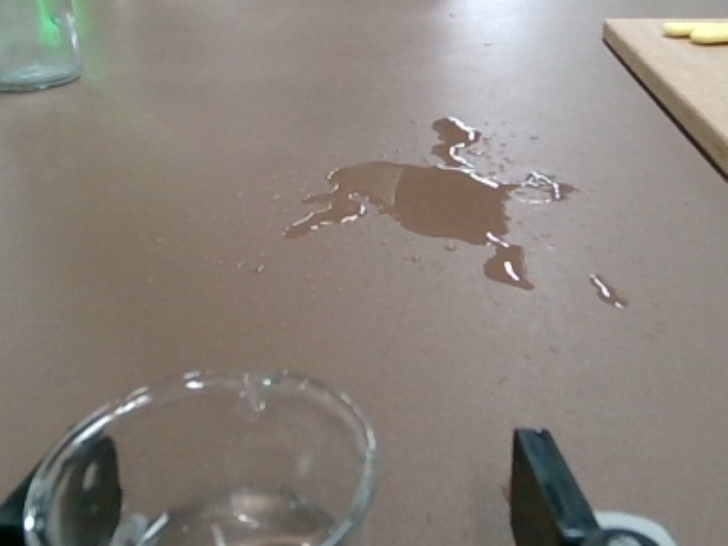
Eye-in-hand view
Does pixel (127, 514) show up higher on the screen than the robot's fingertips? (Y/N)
N
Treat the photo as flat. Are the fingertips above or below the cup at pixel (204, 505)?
above
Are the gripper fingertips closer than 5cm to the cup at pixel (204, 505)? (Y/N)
Y
